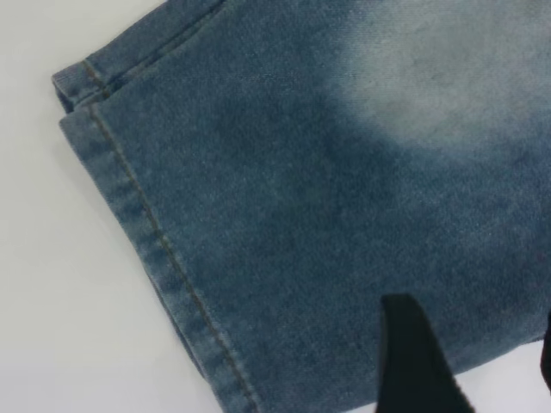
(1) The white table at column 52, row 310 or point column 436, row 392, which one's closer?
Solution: point column 436, row 392
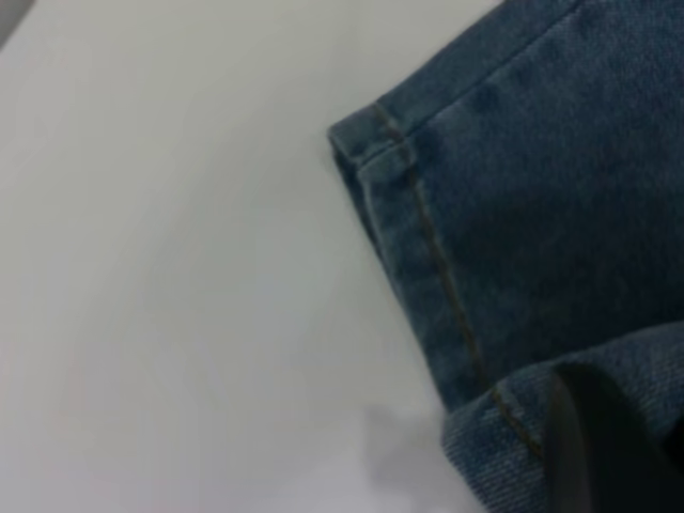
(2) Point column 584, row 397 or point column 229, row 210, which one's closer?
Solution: point column 584, row 397
